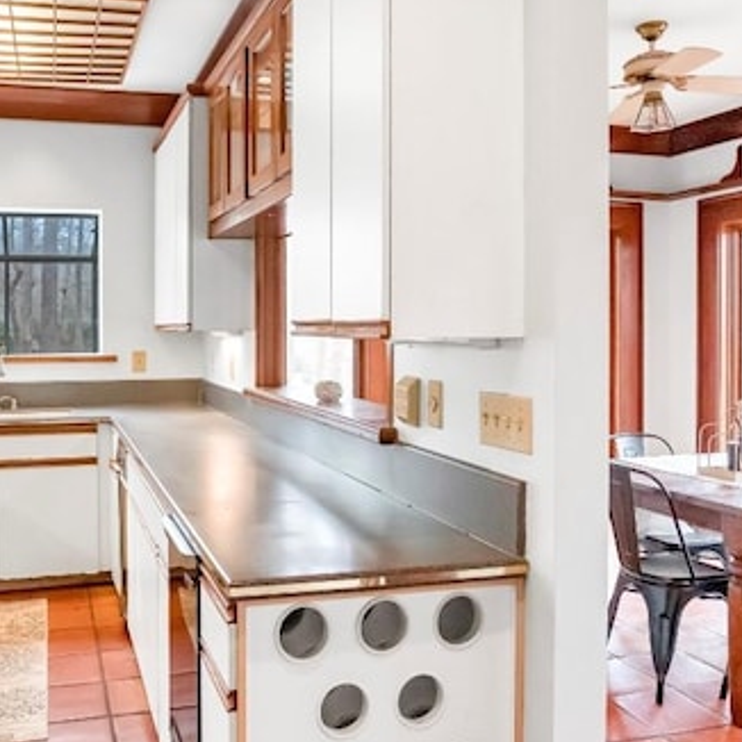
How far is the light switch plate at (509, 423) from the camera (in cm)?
217.6
